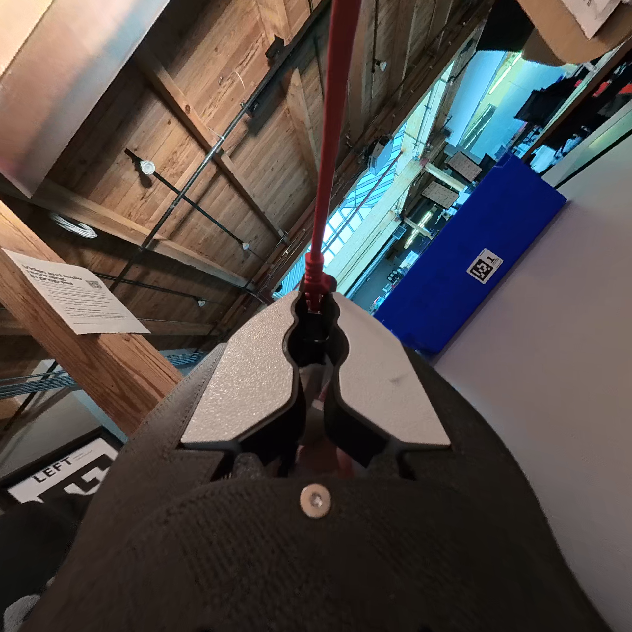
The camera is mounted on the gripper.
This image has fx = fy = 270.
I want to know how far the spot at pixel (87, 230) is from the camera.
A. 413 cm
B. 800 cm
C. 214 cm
C

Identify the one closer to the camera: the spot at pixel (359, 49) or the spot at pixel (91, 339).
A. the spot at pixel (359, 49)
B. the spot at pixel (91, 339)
B

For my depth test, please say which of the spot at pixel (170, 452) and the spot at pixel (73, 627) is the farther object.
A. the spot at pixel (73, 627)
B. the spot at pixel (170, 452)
B

